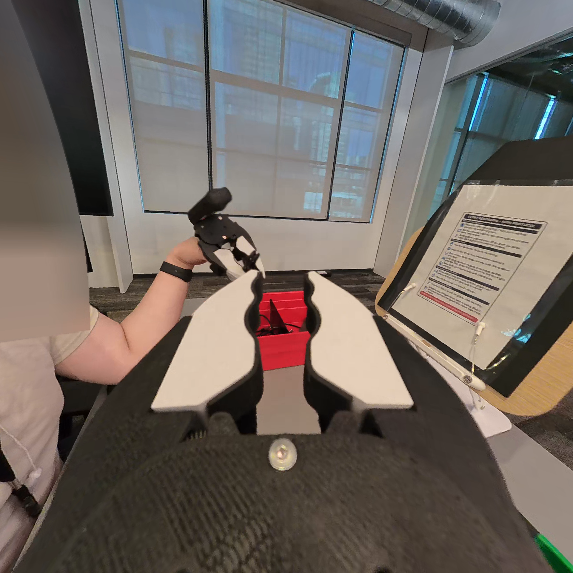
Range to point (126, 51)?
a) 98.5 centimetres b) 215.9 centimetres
b
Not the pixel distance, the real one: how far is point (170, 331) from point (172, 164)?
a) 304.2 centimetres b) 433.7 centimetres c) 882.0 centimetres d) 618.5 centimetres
a
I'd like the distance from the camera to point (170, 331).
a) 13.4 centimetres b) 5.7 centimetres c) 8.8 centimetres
c
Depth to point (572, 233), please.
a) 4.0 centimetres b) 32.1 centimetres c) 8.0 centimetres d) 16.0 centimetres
b
